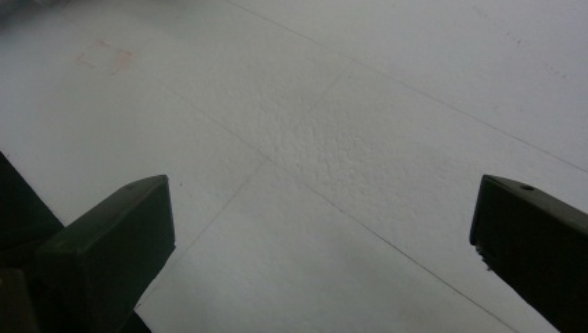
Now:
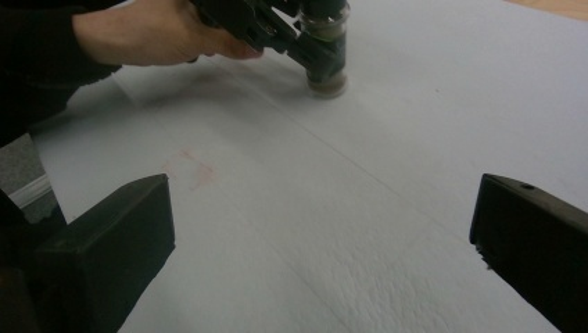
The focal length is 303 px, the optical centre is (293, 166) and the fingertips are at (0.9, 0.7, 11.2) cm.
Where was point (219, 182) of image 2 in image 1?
[141, 63]
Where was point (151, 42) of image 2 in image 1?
out of view
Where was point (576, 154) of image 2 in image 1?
out of view
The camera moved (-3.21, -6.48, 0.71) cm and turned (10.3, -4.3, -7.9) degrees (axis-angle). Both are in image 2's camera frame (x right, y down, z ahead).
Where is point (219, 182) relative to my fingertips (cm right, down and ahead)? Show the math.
Match in image 1: (141, 63)
Lens distortion: small
Corrected for the turn = (141, 63) rotated by (-10.3, 4.3, 7.9) degrees = (185, 106)
Shift in y = 106 − 182 = -76 px
Pixels from centre = 106 − 166 = -60 px
Depth = (focal length × move down − pixels from centre × move ahead) / shift = (303 × (-6.48) − (-60) × 0.71) / (-76) = (-1963.44 − (-42.6)) / (-76) = -1920.84 / (-76) = 25.3 cm
Right of the camera = (x − centre x) × depth / focal length = (219 − 293) × 25.3 / 303 = -6.2 cm
Down from the camera = (y − centre y) × depth / focal length = (182 − 166) × 25.3 / 303 = 1.3 cm
From the fingertips = (right, down, depth) − fingertips = (-6.2, 1.3, 25.3) − (0.9, 0.7, 11.2) = (-7.1, 0.6, 14.1) cm
Between the fingers? no
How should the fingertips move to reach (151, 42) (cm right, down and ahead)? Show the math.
Match in image 1: out of view, so can't triangulate
Depth ≈ 24.4 cm
Right of the camera = (x − centre x) × depth / focal length = (151 − 293) × 24.4 / 303 = -11.4 cm
Down from the camera = (y − centre y) × depth / focal length = (42 − 166) × 24.4 / 303 = -10.0 cm
From the fingertips = (right, down, depth) − fingertips = (-11.4, -10.0, 24.4) − (0.9, 0.7, 11.2) = (-12.3, -10.7, 13.2) cm
Between the fingers? no
